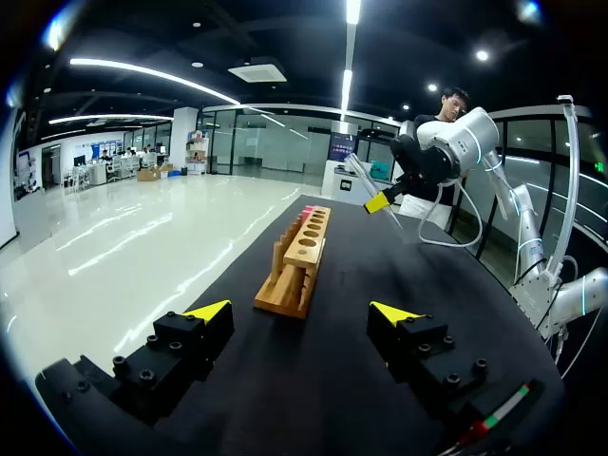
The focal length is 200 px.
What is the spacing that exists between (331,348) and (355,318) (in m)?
0.07

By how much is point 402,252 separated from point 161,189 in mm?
5155

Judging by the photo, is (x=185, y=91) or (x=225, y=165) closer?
(x=185, y=91)

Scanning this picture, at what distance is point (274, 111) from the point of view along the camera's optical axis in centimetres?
512.1

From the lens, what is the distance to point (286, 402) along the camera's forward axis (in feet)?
0.43

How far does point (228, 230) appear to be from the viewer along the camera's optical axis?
237.7cm

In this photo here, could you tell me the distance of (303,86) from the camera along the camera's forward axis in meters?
3.55

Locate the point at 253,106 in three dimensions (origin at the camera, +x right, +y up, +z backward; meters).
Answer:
(-1.610, 3.635, -4.847)

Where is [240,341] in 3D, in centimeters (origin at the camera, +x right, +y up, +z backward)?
(-7.5, -12.2, -19.0)

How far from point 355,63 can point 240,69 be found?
198.0 cm

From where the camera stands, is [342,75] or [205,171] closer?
[342,75]

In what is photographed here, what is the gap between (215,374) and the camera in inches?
5.58

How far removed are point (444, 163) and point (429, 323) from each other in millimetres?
343

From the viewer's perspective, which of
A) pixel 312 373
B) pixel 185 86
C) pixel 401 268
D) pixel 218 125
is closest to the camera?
pixel 312 373

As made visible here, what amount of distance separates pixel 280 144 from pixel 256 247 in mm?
5703

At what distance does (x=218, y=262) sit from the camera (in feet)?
5.56

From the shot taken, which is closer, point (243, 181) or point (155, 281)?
point (155, 281)

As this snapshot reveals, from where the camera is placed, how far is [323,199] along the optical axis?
3.205 feet

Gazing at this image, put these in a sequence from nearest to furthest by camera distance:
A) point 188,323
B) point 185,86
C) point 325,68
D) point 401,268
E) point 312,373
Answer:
1. point 188,323
2. point 312,373
3. point 401,268
4. point 325,68
5. point 185,86

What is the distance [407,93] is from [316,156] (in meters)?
3.19

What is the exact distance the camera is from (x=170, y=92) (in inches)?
124.88

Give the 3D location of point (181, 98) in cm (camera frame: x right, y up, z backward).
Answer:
(-344.8, 363.8, -371.6)

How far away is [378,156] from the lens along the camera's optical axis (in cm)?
515.6
